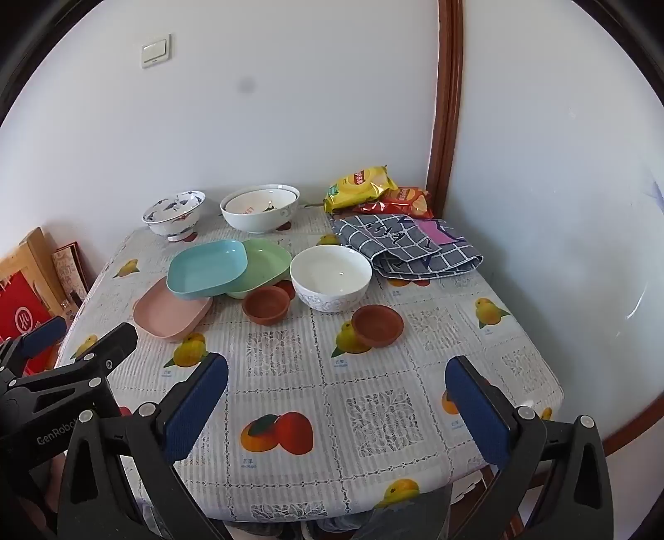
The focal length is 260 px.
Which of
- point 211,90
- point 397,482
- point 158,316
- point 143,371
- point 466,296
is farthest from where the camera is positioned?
point 211,90

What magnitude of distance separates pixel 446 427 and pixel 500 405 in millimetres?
243

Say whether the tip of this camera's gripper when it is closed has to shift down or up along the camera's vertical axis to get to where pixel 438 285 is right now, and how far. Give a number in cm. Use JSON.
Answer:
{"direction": "up", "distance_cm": 3.2}

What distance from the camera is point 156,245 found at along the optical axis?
1.767 feet

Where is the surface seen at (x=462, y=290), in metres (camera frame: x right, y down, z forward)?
(0.236, 0.013, 0.443)

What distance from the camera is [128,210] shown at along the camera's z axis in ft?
1.898

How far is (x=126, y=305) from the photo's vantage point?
14.83 inches

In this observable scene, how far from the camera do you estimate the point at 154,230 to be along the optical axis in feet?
1.623

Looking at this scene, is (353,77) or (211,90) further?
(353,77)

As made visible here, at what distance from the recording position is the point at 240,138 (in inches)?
22.44

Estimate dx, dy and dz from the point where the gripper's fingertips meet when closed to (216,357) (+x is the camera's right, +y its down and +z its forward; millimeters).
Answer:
(-51, -6, -34)

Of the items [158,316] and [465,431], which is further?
[158,316]

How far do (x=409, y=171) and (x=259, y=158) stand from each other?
457mm

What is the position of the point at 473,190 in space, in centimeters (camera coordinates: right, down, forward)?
(38.0, -25.8, 61.0)

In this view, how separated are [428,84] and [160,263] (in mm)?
865

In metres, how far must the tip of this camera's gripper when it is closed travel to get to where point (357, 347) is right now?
0.225

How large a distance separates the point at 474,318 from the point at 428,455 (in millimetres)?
246

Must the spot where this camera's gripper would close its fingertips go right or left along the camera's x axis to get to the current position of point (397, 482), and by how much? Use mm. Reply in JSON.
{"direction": "right", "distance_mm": 63}

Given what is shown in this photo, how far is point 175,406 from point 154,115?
771 millimetres

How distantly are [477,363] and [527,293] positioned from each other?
0.303 meters

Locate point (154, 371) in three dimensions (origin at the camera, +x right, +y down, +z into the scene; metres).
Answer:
(-0.266, 0.128, 0.285)

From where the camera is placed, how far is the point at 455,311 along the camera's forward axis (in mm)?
400

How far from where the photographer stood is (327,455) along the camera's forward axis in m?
0.233

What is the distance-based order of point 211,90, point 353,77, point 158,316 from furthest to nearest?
1. point 353,77
2. point 211,90
3. point 158,316

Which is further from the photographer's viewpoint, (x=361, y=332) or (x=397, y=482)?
(x=361, y=332)

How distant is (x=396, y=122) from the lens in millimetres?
626

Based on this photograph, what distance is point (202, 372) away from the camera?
0.276 feet
